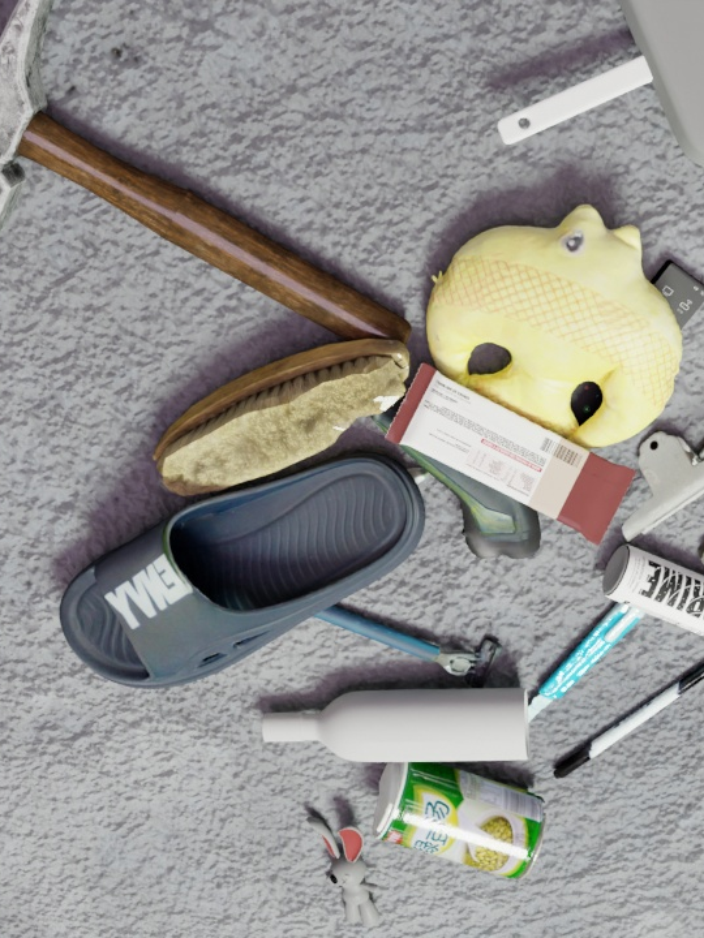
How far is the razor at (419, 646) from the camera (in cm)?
87.7
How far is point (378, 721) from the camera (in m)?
0.86
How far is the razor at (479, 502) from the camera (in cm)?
81.0
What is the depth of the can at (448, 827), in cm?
91.2
